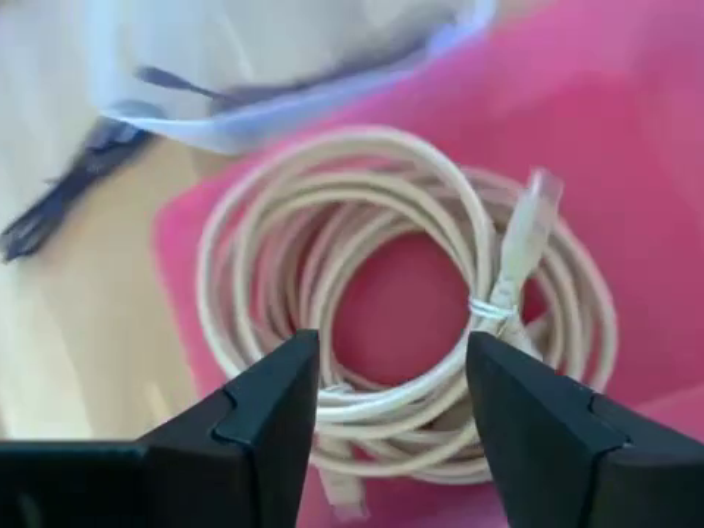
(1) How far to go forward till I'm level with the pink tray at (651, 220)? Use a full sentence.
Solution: Measured along the approach axis, the fingertips are short of the pink tray at (651, 220) by 128mm.
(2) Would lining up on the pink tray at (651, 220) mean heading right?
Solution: yes
